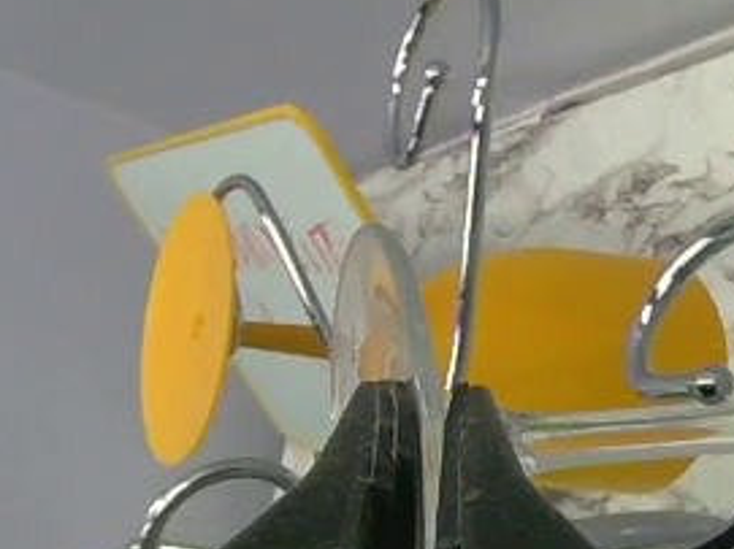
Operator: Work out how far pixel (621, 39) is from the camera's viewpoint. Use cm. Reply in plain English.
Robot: Looks like 68.7 cm.
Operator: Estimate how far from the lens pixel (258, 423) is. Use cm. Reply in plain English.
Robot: Approximately 100.4 cm.
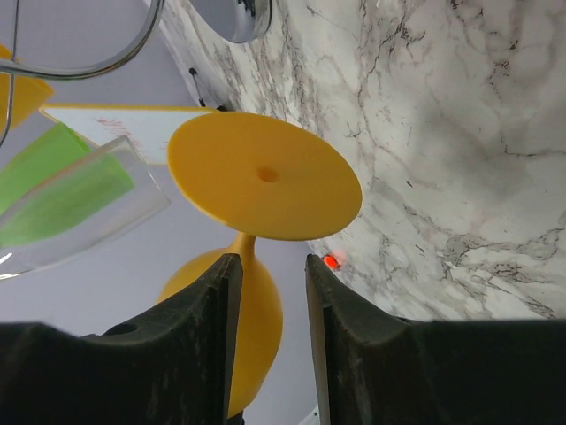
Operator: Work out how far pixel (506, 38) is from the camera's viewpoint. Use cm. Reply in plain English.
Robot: Looks like 11.2 cm.
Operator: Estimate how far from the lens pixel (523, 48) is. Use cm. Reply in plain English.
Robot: Approximately 10.9 cm.
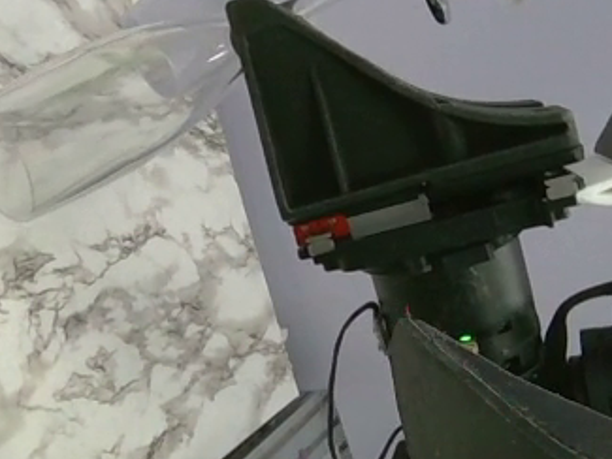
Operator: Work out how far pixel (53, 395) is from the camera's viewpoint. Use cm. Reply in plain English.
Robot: Looks like 48.0 cm.
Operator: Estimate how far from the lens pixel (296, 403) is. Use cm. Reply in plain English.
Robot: Approximately 78.8 cm.
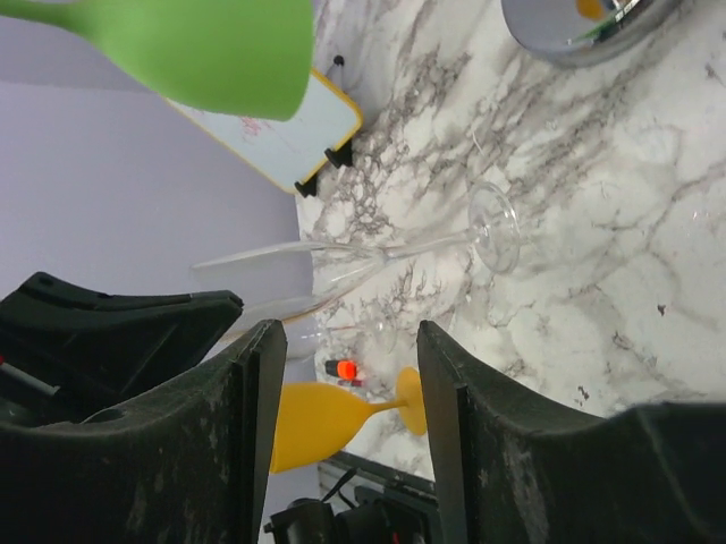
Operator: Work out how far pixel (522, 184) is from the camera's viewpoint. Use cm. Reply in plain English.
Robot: Looks like 33.5 cm.
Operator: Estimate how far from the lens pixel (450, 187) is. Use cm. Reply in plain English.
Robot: Approximately 41.6 cm.
